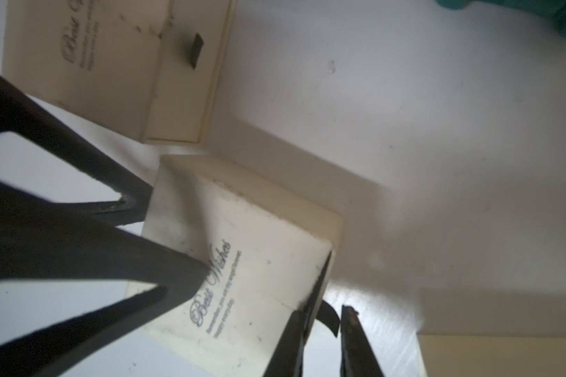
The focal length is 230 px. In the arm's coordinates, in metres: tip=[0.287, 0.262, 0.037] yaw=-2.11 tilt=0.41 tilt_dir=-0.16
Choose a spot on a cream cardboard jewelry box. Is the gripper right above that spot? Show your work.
Cream cardboard jewelry box: pixel (222, 216)
Going straight down, the gripper lands at: (325, 289)
Gap right in the image ≈ -0.036 m
Gap up in the image ≈ 0.043 m
Image right, in the arm's axes = (cos(yaw), sin(yaw)) = (cos(-2.11), sin(-2.11)) = (-0.513, -0.858)
Image up, in the arm's axes = (-sin(yaw), cos(yaw)) = (0.858, -0.513)
Move = gap right * image right + gap up * image up = -0.036 * (-0.513, -0.858) + 0.043 * (0.858, -0.513) = (0.055, 0.009) m
New position = tip + move = (0.287, 0.262) + (0.055, 0.009) = (0.342, 0.271) m
Length of the move = sqrt(0.055^2 + 0.009^2) = 0.056 m
Lined up (within 0.02 m)? 0.056 >= 0.02, so no
